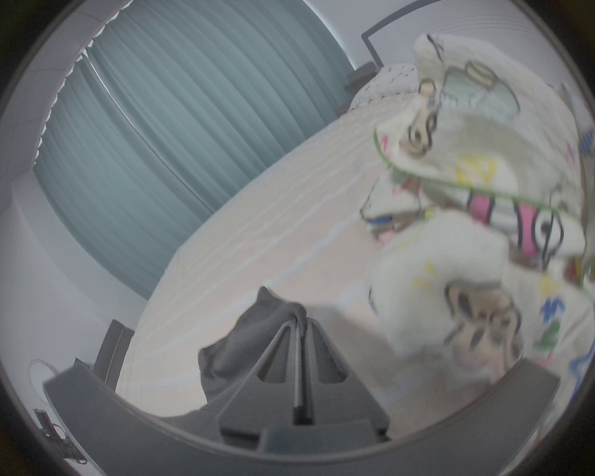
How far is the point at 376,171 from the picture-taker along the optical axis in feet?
0.730

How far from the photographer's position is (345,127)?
51.5cm

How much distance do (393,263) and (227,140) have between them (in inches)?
53.25

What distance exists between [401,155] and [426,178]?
20mm

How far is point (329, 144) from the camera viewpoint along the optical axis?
467mm

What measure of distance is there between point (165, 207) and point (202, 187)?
0.428 m

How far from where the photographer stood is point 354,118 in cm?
54.0

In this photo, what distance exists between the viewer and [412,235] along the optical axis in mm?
67

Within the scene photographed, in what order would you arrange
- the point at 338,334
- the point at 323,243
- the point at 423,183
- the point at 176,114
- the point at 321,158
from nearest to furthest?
the point at 423,183, the point at 338,334, the point at 323,243, the point at 321,158, the point at 176,114

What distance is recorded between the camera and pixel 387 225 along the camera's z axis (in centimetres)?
11.5

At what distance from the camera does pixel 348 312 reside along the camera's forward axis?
118 mm

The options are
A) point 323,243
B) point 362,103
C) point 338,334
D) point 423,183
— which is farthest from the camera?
point 362,103

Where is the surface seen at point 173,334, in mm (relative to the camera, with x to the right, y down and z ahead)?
(-245, 192, 239)

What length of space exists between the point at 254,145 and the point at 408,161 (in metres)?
1.296

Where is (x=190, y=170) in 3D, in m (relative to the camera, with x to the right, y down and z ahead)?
(-0.849, -0.533, 1.073)

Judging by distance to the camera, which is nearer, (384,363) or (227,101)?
(384,363)

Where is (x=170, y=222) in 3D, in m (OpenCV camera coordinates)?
(-1.174, -0.149, 1.246)

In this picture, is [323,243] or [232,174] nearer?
[323,243]

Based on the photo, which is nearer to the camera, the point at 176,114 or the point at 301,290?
the point at 301,290

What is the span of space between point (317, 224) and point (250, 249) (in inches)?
5.42

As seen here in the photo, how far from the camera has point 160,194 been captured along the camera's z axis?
110.1 cm

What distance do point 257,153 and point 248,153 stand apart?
0.070 m

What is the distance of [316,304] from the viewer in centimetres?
14.0
